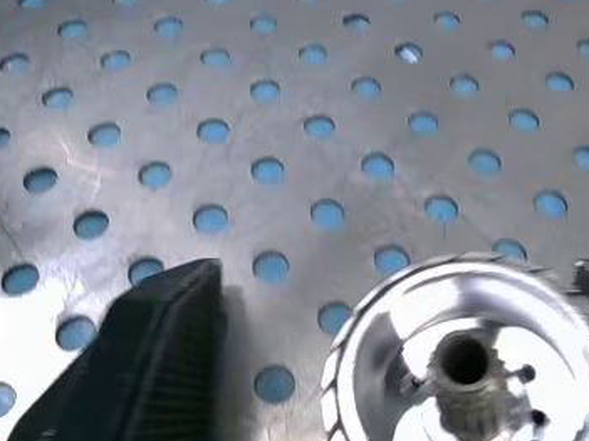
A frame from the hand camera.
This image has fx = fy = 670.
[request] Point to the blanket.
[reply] Not found
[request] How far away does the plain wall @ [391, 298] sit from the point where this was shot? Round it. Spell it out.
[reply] Plain wall not found
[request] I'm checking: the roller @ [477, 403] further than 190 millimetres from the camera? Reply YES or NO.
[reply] NO
